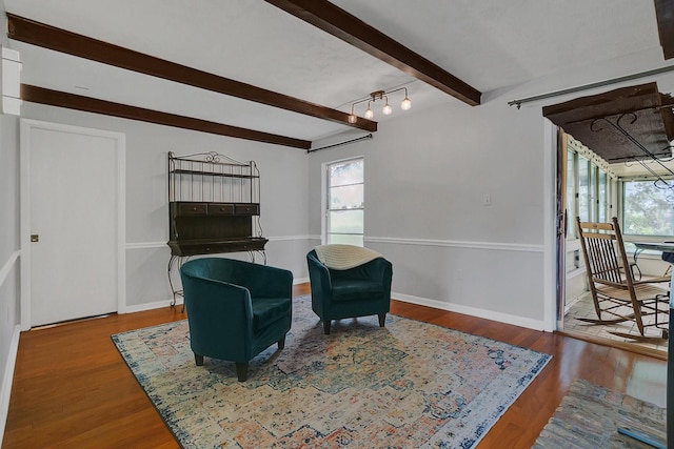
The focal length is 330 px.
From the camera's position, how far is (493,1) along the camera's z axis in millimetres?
2023

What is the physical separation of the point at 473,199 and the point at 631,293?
160 centimetres

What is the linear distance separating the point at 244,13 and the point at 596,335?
4.01 m

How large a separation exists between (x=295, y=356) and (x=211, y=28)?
101 inches

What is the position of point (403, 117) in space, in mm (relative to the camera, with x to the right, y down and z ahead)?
(885, -1422, 4336)

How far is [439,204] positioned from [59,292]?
174 inches

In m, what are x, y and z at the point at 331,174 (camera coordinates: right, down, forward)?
(-0.10, -0.87, 5.64)

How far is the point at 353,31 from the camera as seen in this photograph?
2199 millimetres

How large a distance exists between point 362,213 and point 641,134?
11.0 ft

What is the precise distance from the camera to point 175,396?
2.10 meters

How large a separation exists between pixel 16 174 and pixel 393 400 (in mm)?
3944

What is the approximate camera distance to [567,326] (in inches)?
133

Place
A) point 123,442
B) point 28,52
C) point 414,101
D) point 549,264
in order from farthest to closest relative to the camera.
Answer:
point 414,101, point 549,264, point 28,52, point 123,442

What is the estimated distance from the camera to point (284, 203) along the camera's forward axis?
5.59 meters

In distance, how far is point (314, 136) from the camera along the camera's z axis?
215 inches

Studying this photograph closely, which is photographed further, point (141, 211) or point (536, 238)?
point (141, 211)

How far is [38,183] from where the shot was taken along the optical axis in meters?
3.43

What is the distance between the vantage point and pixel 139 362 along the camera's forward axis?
2.59m

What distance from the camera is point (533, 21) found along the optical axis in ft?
7.33

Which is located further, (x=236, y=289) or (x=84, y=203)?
(x=84, y=203)

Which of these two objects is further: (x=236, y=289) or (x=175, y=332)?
(x=175, y=332)

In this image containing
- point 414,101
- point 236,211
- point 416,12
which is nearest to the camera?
point 416,12

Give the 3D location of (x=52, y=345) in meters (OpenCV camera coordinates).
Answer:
(-2.59, 1.10, 2.97)
